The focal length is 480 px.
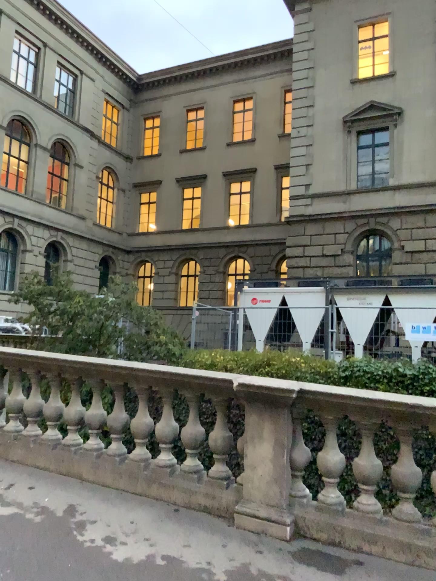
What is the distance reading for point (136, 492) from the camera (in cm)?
395

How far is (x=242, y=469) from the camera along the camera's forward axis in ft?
11.9

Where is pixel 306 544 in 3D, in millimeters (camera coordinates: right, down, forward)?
(609, 1774, 3295)

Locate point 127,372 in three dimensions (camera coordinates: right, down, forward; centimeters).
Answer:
(-78, 77, 422)

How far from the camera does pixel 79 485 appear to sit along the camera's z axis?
13.3 ft

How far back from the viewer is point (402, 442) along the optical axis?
128 inches

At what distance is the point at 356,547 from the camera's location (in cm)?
325

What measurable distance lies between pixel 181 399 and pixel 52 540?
55.5 inches

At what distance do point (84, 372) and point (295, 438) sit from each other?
2.03 m

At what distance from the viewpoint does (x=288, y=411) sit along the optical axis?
3582 millimetres

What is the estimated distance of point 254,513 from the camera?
348 cm

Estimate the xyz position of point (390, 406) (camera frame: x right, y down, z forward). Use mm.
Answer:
(1164, 819, 3248)

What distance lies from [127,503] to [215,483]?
2.30ft

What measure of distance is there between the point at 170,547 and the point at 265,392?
120cm

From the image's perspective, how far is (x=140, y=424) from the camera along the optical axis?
4.17 metres

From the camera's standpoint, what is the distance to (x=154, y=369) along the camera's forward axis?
4121mm
